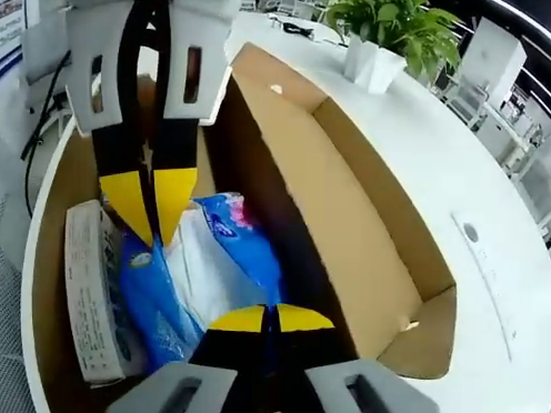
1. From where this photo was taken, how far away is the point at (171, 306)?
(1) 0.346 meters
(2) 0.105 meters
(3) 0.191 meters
(2)
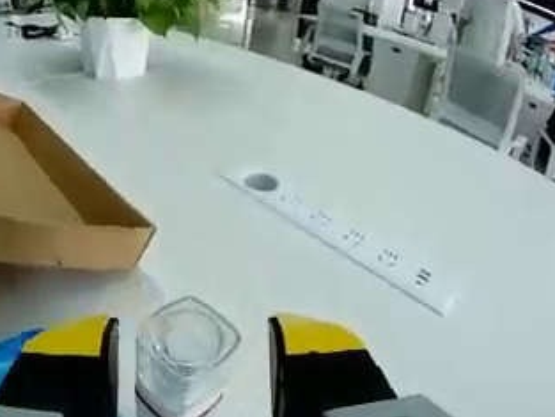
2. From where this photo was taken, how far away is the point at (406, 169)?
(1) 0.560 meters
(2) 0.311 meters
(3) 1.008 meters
(1)
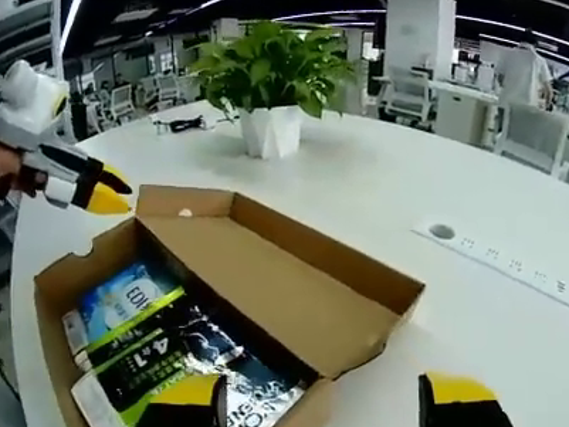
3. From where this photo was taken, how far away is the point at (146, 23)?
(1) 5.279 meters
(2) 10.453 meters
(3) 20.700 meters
(1)
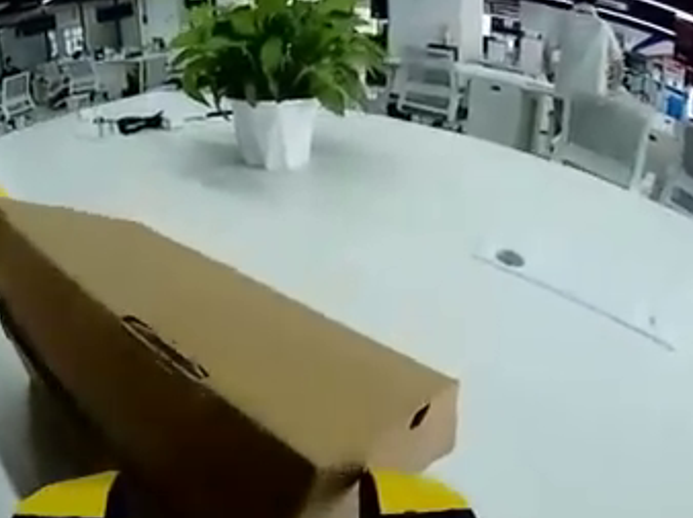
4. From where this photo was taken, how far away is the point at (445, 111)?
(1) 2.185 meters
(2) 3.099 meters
(2)
